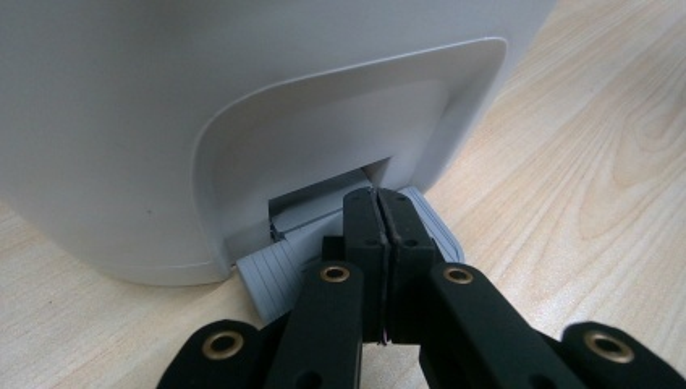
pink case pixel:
Not in this picture.
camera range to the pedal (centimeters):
9
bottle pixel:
Not found.
